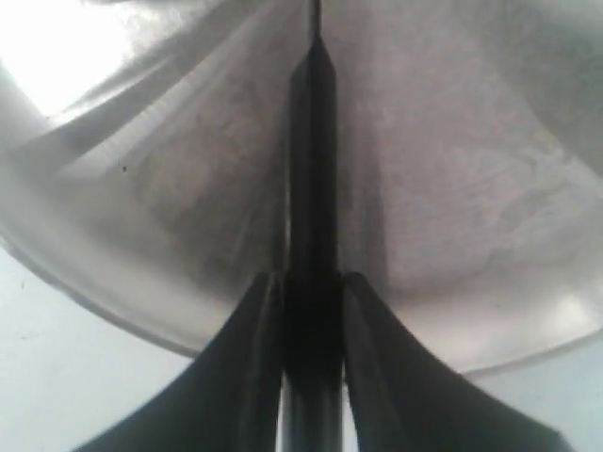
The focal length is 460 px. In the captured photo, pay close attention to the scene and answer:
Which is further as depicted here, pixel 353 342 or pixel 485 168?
pixel 485 168

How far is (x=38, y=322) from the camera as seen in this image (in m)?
0.136

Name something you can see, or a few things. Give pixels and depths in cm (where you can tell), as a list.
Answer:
- plate (463, 188): 12.2 cm
- knife (311, 178)

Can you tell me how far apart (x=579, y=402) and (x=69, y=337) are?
0.497 ft

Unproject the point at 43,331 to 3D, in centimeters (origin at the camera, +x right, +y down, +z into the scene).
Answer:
(-7.5, 3.7, 13.7)

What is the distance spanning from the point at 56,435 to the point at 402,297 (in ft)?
0.376

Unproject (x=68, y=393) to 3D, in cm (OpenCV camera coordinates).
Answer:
(-7.0, 5.7, 14.2)

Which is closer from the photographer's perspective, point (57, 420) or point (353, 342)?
point (353, 342)

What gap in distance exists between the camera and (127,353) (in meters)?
0.138

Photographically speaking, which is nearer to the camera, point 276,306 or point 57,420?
point 276,306

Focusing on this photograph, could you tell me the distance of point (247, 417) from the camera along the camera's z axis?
0.065 metres

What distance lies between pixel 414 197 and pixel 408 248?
1.4 centimetres

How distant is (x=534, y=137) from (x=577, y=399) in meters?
0.080

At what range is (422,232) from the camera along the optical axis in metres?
0.125

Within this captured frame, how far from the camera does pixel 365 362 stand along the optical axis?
3.13 inches

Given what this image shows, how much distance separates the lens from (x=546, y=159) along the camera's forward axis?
120mm

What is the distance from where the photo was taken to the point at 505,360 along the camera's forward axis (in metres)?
0.134

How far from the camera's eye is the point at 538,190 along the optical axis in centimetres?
12.2
